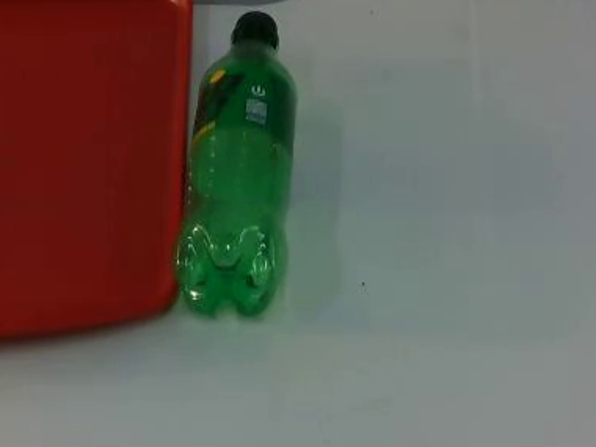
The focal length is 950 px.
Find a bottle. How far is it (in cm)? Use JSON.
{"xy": [229, 250], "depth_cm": 48.1}
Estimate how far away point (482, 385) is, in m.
0.478
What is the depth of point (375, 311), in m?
0.514
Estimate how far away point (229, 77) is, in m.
0.558
